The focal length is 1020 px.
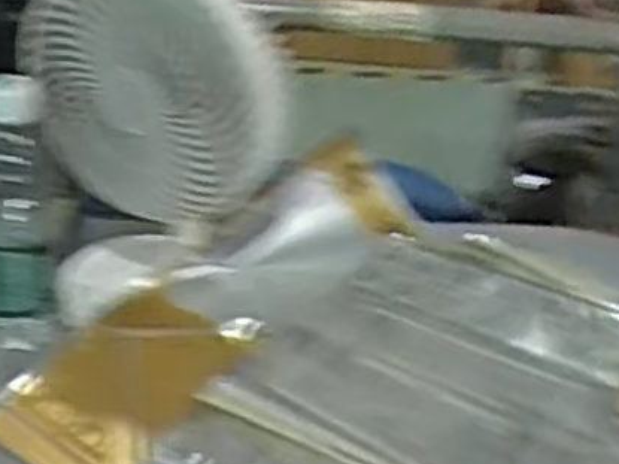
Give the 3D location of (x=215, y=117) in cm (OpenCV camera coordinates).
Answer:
(-5.2, -6.3, 55.9)

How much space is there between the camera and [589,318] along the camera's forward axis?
25.14 inches

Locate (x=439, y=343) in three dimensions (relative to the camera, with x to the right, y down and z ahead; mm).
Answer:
(77, 67, 627)

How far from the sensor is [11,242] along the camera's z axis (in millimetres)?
613

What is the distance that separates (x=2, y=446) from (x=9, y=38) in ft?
0.843

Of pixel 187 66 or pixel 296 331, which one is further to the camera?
pixel 296 331

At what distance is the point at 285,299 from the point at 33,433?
0.624 ft

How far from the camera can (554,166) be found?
1424 mm

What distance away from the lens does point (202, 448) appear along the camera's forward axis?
0.478m

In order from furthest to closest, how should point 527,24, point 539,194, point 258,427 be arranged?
point 539,194, point 527,24, point 258,427

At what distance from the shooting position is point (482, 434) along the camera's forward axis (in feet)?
1.819

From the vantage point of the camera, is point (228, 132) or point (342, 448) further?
point (228, 132)

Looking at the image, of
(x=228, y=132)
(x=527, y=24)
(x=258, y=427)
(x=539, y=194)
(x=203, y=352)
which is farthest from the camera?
(x=539, y=194)

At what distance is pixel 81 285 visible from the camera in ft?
2.270

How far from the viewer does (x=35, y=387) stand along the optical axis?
1.954ft

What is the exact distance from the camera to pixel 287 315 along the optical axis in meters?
0.633

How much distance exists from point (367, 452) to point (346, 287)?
0.201 meters

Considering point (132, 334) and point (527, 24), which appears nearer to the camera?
point (132, 334)

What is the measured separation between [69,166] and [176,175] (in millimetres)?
69

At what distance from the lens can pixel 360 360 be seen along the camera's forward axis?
0.606 metres

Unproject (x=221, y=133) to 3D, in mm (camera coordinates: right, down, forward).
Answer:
(-49, -55, 566)

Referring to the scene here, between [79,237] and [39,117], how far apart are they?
0.405 feet

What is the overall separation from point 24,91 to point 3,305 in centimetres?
13.8
